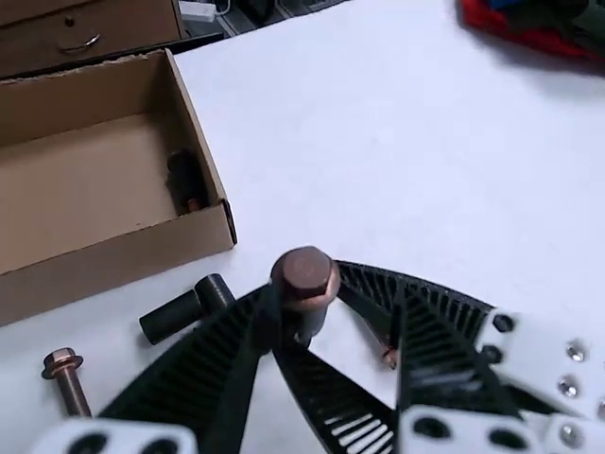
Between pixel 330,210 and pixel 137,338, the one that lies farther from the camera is pixel 330,210.
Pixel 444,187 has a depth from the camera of 32.3 cm.
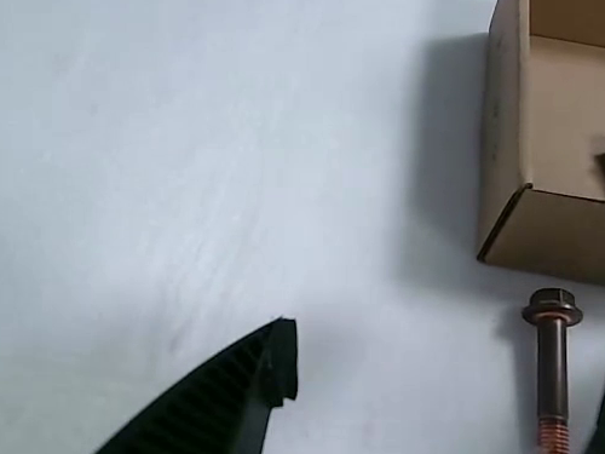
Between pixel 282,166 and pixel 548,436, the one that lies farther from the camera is pixel 282,166.
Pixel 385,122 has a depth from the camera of 25.7 cm.
